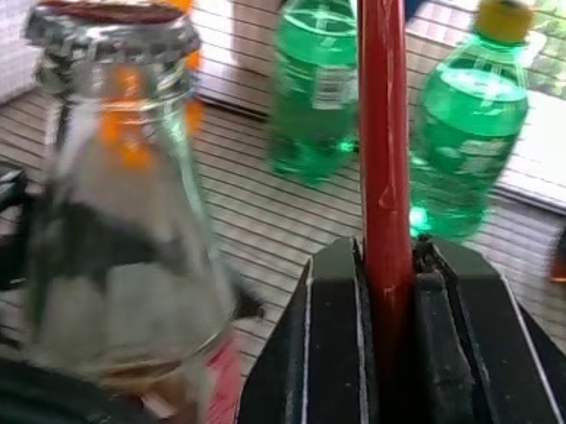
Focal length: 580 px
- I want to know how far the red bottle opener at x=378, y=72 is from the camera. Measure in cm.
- 7.8 cm
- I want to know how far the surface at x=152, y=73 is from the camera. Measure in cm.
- 13.1 cm
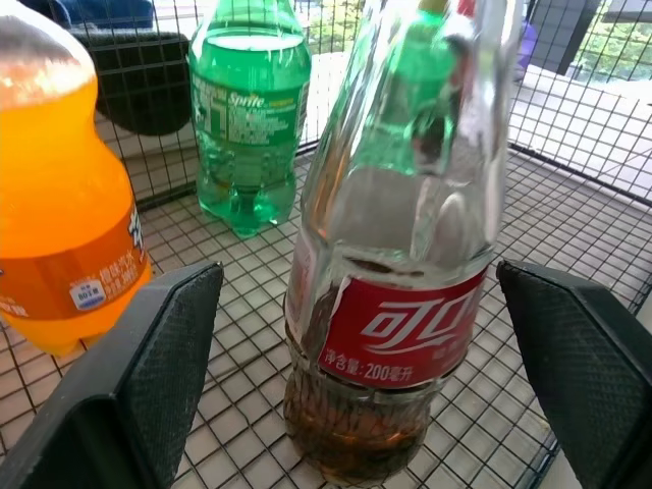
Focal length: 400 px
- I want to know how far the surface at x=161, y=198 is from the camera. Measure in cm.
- 30.2 cm
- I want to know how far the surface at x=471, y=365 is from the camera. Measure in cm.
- 21.7 cm
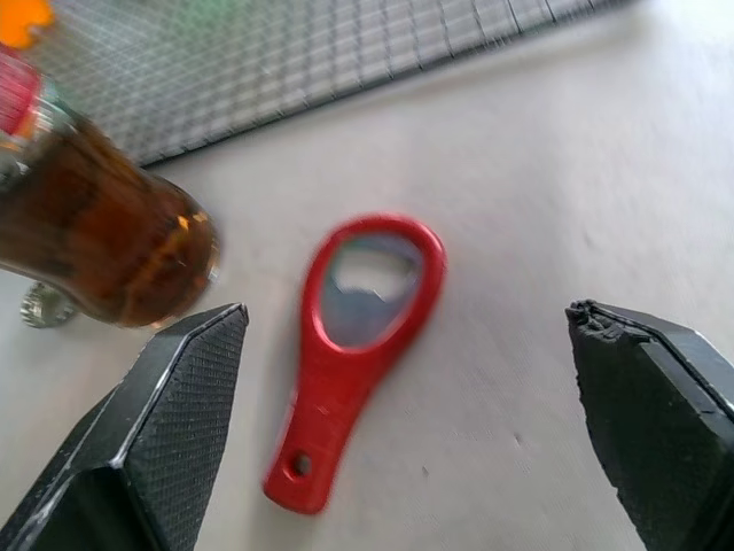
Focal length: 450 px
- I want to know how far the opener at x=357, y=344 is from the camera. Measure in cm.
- 13.7 cm
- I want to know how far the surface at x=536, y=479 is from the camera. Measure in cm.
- 10.3 cm
